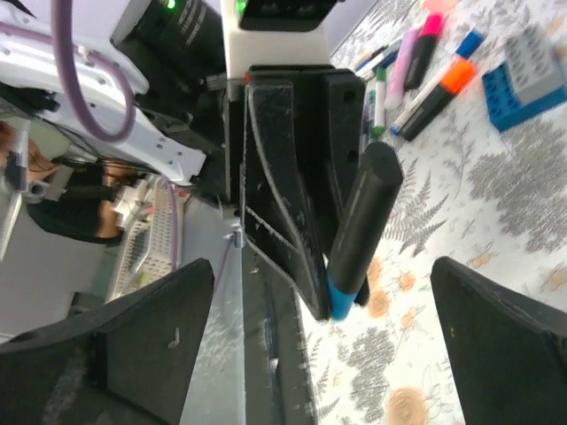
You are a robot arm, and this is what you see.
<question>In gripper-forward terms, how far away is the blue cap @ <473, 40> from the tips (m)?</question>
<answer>Approximately 0.343m.</answer>
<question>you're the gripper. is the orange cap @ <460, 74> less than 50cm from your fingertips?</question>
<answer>Yes</answer>
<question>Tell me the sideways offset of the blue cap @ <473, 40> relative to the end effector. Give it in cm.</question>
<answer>16.7cm right or so.</answer>
